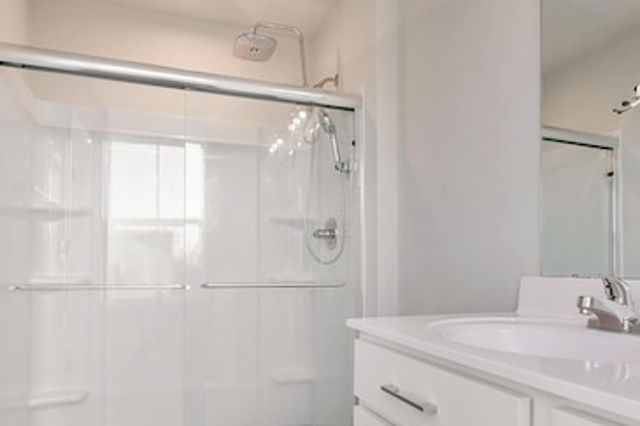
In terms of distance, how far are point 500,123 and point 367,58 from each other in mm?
990

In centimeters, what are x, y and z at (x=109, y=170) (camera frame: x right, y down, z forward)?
(-97, -18, 242)

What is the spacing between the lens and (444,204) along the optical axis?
1757mm

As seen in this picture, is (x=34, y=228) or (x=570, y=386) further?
(x=34, y=228)

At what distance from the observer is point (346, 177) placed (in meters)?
2.34

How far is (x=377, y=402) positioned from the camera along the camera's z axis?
0.98 metres

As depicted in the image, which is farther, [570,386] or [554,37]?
[554,37]

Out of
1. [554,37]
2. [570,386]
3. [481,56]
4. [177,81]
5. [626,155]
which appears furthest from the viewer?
[177,81]

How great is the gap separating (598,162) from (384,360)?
750 mm

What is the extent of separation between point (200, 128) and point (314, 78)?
1.06 m

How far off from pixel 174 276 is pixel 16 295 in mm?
606

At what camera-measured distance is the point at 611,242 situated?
1107 mm

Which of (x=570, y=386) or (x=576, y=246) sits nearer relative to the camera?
(x=570, y=386)

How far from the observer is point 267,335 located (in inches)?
90.1

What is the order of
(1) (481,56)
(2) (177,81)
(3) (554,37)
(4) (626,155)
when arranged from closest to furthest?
(4) (626,155) → (3) (554,37) → (1) (481,56) → (2) (177,81)

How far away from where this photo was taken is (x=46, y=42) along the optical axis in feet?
9.40

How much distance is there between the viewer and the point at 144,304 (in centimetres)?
236

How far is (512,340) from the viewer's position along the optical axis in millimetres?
1034

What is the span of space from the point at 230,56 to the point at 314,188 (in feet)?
3.90

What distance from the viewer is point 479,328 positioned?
3.42 ft

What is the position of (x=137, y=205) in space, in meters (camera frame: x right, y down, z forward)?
(-0.85, -0.02, 2.40)

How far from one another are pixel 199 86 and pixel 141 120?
1.58 feet

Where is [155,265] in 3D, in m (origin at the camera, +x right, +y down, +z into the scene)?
(-0.77, 0.26, 2.37)
